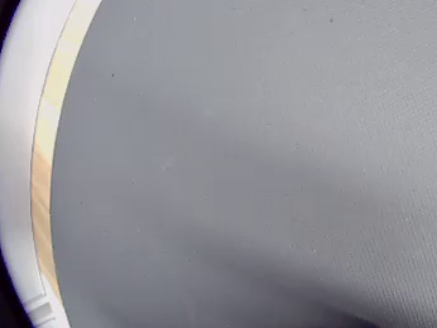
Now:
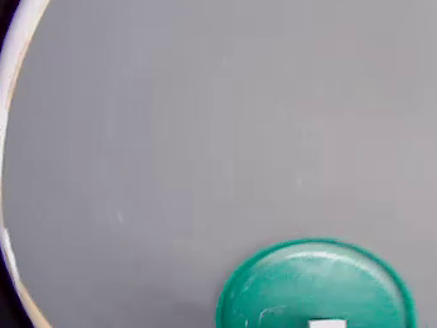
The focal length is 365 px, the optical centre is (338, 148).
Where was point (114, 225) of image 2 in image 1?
out of view
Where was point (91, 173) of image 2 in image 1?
out of view
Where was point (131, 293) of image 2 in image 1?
out of view
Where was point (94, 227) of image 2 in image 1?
out of view
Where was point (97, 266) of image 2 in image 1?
out of view
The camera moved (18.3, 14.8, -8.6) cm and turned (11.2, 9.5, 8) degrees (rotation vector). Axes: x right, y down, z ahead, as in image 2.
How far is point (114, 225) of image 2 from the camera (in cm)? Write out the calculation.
In image 1: out of view, so can't triangulate
Depth by eye ≈ 13.3 cm
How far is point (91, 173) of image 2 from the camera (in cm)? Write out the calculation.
In image 1: out of view, so can't triangulate
Depth by eye ≈ 13.6 cm
